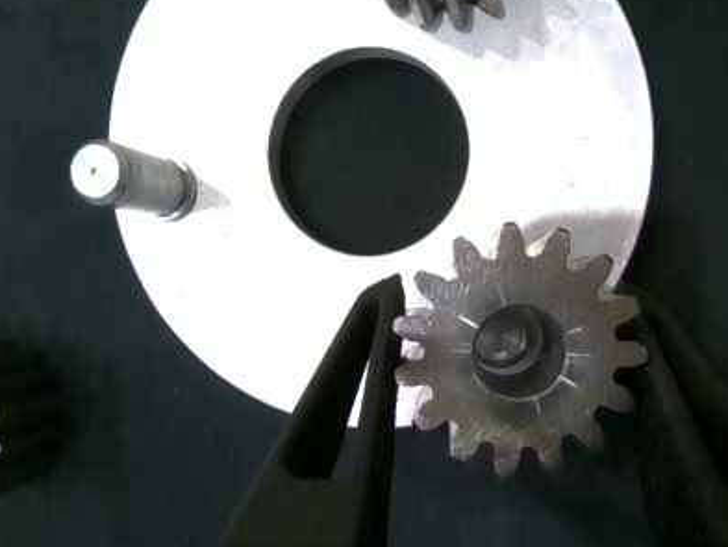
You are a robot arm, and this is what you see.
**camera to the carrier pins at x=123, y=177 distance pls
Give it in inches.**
5.0 in

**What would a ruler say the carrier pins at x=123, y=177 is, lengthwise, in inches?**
1.1 in

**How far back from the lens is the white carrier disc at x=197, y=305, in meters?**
0.155 m

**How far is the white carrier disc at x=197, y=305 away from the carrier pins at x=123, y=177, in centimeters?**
3.8 cm

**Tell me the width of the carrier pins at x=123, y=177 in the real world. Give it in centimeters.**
1.3 cm

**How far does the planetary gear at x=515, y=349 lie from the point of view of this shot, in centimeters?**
10.0 cm

